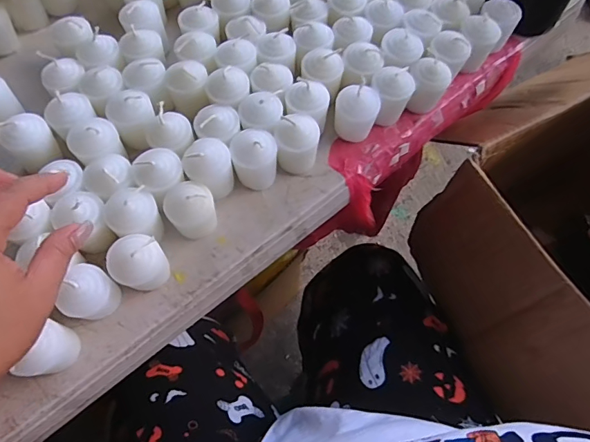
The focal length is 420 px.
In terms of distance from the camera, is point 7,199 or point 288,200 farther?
point 288,200

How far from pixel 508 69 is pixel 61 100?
438 mm

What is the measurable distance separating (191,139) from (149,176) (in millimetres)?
50

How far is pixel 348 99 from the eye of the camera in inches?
14.29

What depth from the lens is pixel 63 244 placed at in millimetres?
259

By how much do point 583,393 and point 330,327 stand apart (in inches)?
9.83

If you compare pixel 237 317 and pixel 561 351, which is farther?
pixel 237 317

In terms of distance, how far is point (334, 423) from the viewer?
1.277ft

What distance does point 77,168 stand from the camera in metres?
0.34

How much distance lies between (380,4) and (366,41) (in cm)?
4.6

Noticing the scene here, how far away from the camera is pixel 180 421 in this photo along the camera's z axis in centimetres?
42.5

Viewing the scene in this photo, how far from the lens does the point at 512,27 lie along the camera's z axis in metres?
0.42

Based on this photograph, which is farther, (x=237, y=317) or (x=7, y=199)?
(x=237, y=317)

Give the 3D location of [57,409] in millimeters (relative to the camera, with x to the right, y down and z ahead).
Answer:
(-175, 138, 306)

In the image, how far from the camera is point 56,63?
1.227 ft

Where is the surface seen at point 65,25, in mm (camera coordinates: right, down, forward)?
(-212, -181, 395)

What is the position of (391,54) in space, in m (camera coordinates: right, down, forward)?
(0.088, -0.151, 0.388)

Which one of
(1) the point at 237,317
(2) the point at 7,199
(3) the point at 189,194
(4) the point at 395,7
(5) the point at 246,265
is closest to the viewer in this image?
(2) the point at 7,199

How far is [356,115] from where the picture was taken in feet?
1.21

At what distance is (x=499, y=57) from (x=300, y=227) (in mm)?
280

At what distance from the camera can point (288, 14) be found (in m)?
0.42

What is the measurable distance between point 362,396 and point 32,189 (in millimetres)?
350

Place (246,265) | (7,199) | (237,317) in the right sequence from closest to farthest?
(7,199) → (246,265) → (237,317)
